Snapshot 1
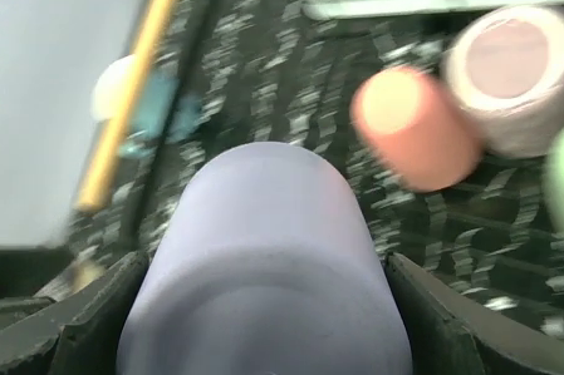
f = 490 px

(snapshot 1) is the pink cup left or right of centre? right
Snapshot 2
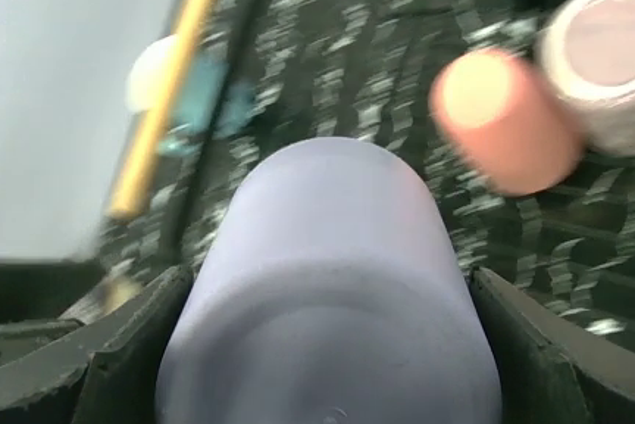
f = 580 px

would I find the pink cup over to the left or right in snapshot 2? right
